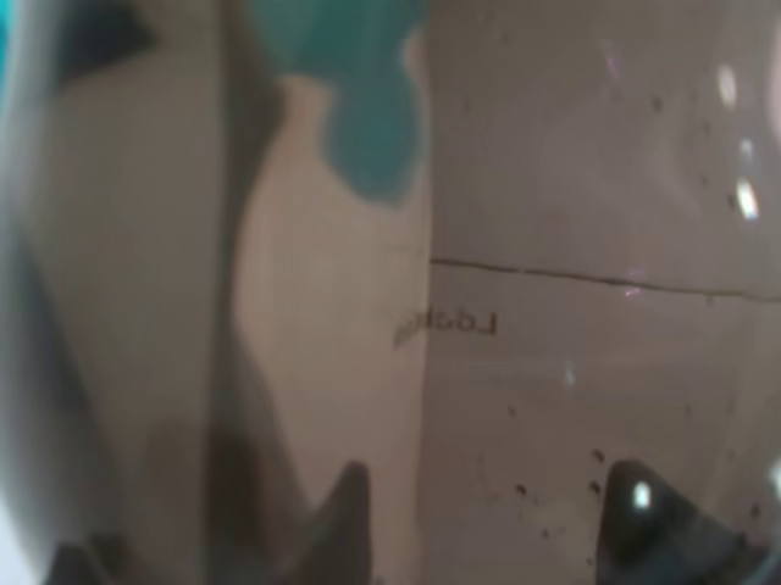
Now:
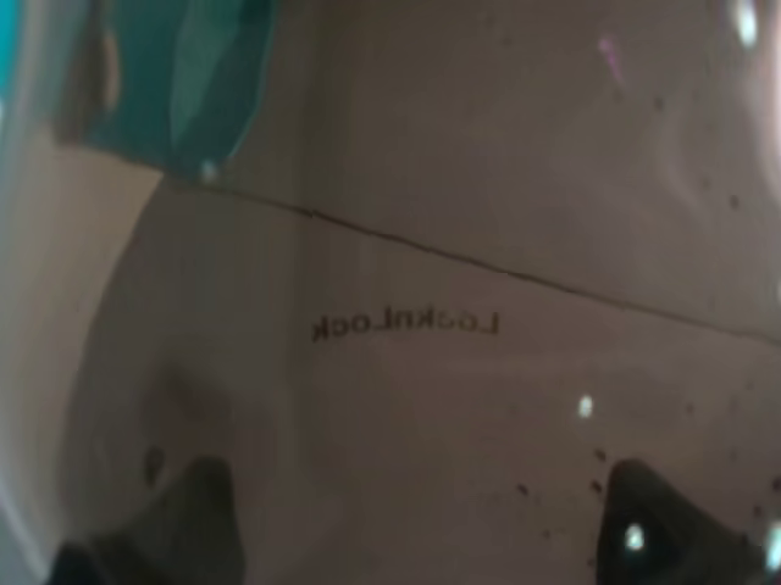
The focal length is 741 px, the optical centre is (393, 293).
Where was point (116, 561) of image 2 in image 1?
on the gripper
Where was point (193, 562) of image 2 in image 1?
on the gripper
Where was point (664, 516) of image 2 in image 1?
on the gripper
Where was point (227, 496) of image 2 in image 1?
on the gripper
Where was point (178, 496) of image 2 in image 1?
on the gripper
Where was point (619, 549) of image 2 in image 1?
on the gripper
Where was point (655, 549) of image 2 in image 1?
on the gripper
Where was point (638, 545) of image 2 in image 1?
on the gripper
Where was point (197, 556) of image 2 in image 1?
on the gripper
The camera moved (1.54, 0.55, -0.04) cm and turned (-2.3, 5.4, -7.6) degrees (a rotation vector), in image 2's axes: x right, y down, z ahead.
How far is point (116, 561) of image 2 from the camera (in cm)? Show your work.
In image 1: it moves with the camera, so can't triangulate
Estimated depth ≈ 8.7 cm
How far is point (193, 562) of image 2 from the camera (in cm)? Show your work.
In image 1: it moves with the camera, so can't triangulate
Estimated depth ≈ 9.8 cm
